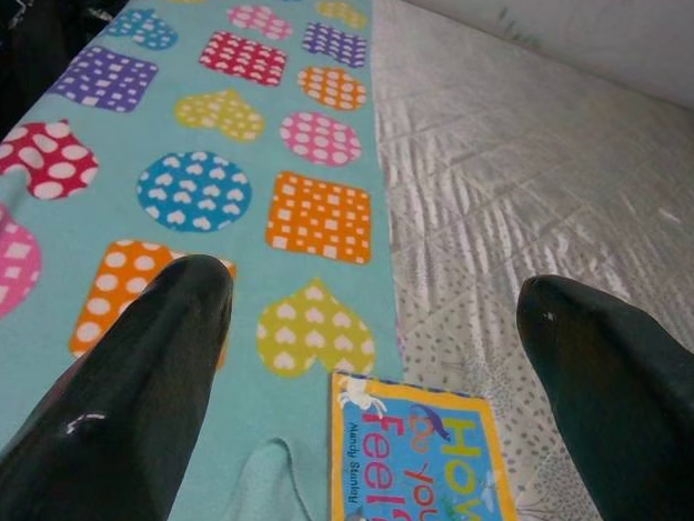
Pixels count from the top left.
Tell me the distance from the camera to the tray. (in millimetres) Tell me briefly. I can't see the tray here.
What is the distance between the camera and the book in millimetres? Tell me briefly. I'd say 418 mm.
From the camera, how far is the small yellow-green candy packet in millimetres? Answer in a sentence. The camera can't see the small yellow-green candy packet from here.
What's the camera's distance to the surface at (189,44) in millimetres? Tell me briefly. Estimated at 738 mm.
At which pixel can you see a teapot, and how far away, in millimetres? I can't find the teapot in this picture.
